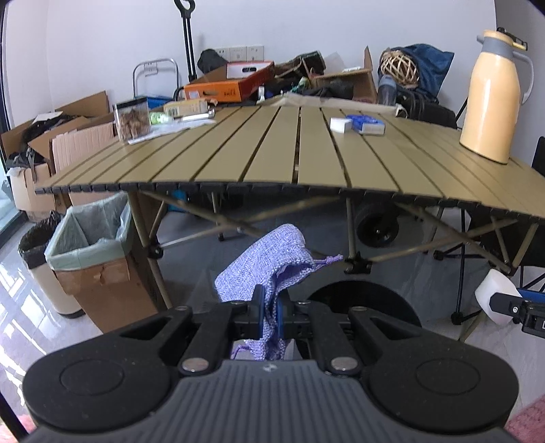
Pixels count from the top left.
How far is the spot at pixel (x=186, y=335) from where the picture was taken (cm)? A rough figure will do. About 8 cm.
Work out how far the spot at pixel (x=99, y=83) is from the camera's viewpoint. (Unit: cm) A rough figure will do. Its depth is about 114 cm.
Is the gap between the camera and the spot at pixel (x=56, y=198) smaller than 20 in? no
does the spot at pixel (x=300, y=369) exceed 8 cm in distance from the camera no
